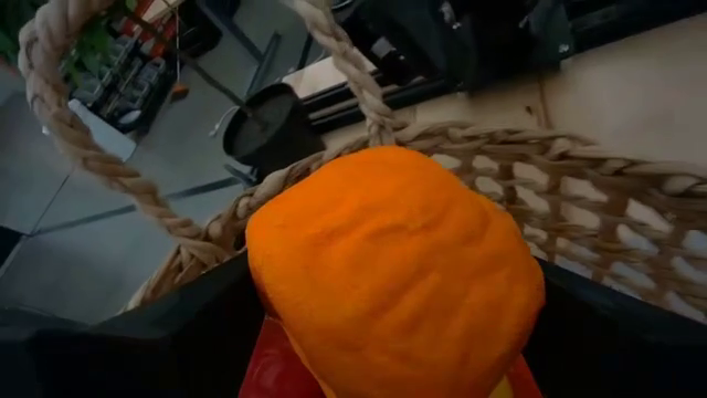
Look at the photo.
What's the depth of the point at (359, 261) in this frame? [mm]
The camera sees the point at (359, 261) at a depth of 68 millimeters.
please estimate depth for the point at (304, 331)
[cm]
The distance between the lens and the point at (304, 331) is 6.9 centimeters.
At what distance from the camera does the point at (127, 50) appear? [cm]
Looking through the camera, the point at (127, 50) is about 373.4 centimeters away.
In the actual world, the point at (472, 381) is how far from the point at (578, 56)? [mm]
A straight line from the point at (472, 381) to the point at (578, 56) would be 405 millimeters long.
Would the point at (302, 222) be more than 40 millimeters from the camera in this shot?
Yes
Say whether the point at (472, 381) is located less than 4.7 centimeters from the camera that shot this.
No
